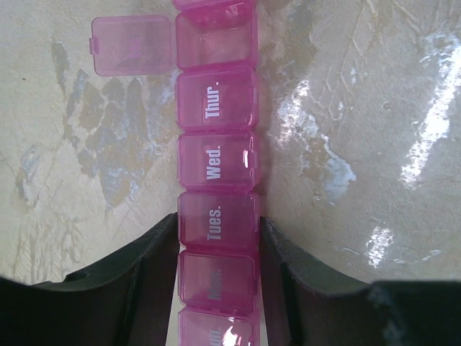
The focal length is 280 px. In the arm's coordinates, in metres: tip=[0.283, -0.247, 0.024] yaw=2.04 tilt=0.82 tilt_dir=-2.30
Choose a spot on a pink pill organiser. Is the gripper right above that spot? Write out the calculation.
Pink pill organiser: pixel (217, 221)
Going straight down, the gripper lands at: (219, 221)
Offset right in the image ≈ 0.005 m
Offset up in the image ≈ 0.004 m
Image right, in the arm's axes = (cos(yaw), sin(yaw)) = (cos(2.04), sin(2.04)) = (-0.452, 0.892)
Image up, in the arm's axes = (-sin(yaw), cos(yaw)) = (-0.892, -0.452)
Move = offset right · image right + offset up · image up = 0.005 · (-0.452, 0.892) + 0.004 · (-0.892, -0.452) = (-0.006, 0.003) m
Target = tip + move = (0.283, -0.247) + (-0.006, 0.003) = (0.277, -0.244) m
Distance to move = √((-0.006)² + 0.003²) = 0.007 m
Lined up (within 0.02 m)? 0.007 < 0.02, so yes
